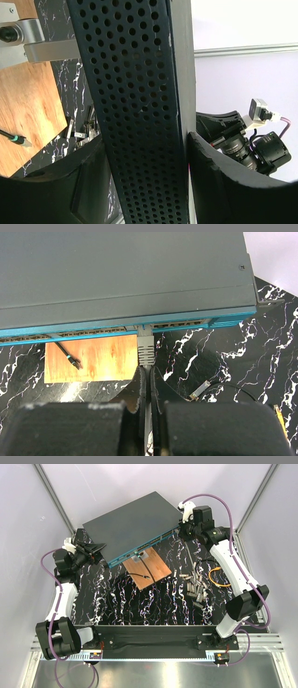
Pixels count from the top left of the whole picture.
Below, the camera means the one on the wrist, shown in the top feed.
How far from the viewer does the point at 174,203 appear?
4.84 inches

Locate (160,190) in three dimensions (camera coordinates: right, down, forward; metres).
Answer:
(0.007, 0.044, 0.120)

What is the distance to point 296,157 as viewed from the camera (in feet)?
3.11

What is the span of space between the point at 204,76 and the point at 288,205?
3.270 feet

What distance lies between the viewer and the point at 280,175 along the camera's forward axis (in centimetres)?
94.9

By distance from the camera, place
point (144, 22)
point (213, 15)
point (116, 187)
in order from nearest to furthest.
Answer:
point (144, 22) → point (116, 187) → point (213, 15)

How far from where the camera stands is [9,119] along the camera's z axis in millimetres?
361

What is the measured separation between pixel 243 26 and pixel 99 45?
0.99 metres

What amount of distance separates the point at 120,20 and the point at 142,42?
12mm

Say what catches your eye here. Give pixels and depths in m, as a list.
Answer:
- metal bracket (10, 39): 0.323 m
- perforated side panel (142, 111): 0.101 m

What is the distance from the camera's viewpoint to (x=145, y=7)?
0.08 m

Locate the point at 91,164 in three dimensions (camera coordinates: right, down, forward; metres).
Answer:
(-0.024, 0.022, 0.091)

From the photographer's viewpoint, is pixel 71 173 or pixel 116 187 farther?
pixel 116 187

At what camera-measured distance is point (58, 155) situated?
0.51 metres

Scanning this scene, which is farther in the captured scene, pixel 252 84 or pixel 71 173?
pixel 252 84

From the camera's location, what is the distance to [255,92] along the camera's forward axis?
952 mm

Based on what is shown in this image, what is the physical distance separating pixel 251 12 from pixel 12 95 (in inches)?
36.64

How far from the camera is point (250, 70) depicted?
3.144 ft
